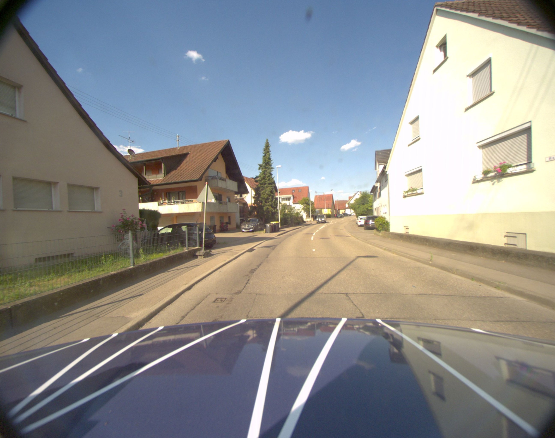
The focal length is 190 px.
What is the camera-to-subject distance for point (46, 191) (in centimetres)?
659

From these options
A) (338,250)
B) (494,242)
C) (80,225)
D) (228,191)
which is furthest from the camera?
(228,191)

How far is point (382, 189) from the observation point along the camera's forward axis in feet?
77.7

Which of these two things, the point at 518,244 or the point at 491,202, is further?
the point at 491,202

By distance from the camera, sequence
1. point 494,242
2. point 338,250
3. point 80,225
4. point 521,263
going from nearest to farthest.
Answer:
point 521,263
point 494,242
point 80,225
point 338,250

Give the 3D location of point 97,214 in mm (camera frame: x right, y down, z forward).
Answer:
(-7312, -263, 7884)

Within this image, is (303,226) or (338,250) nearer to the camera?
(338,250)

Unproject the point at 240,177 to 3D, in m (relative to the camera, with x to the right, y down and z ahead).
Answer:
(-5.22, -6.00, 26.77)

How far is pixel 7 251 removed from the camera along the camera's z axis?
561 centimetres

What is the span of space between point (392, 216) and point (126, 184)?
47.6 ft

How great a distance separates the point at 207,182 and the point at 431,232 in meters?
19.6

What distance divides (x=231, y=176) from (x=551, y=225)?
26.6 meters

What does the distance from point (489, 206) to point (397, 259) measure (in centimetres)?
381

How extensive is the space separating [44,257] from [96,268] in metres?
2.24

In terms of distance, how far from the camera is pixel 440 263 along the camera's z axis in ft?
25.1

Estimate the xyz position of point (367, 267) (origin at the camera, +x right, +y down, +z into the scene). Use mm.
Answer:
(3771, 1931, 8217)

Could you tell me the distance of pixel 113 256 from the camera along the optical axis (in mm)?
7740

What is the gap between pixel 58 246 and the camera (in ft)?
21.9

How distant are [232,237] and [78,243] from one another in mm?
11592

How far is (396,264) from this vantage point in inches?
318

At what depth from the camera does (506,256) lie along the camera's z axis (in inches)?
225

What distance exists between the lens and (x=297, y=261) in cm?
975

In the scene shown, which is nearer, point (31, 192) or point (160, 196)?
point (31, 192)
